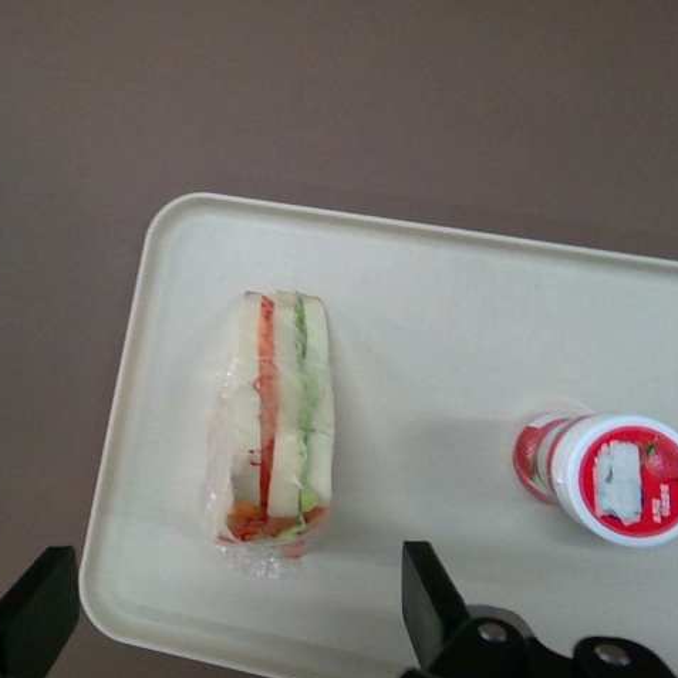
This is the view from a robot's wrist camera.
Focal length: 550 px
After going 8 inches forward, am I still short of the tray at (429, 297)? Return a boolean.

false

how much do we shift the wrist sideways to center the fingers on the sandwich at (276, 422)
Tell me briefly.

I'd say 0.5 inches to the right.

Would you say the tray at (429, 297) is left or right of the gripper? Tell me briefly.

Going by the photo, right.

The sandwich at (276, 422): how far in front of the fingers, along the direction the hand points? Tell me briefly.

Around 3.3 inches to go.

Up or down, and how much, to bring the fingers in line with the tray at (429, 297) in the wrist camera picture? Tell me briefly.

Just 2.2 inches up.

